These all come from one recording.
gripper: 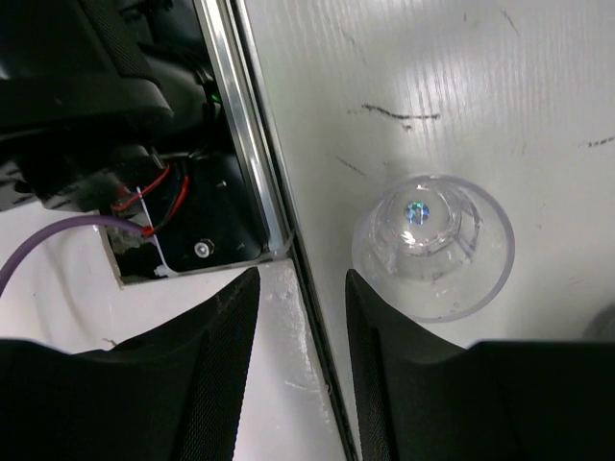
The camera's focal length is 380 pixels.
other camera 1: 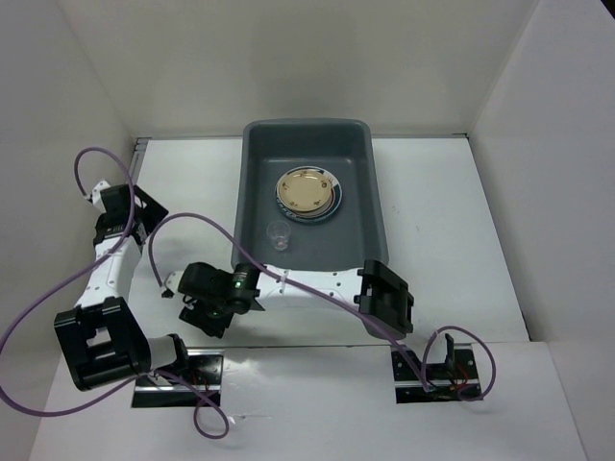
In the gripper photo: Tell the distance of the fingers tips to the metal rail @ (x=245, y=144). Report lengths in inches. 4.0 inches
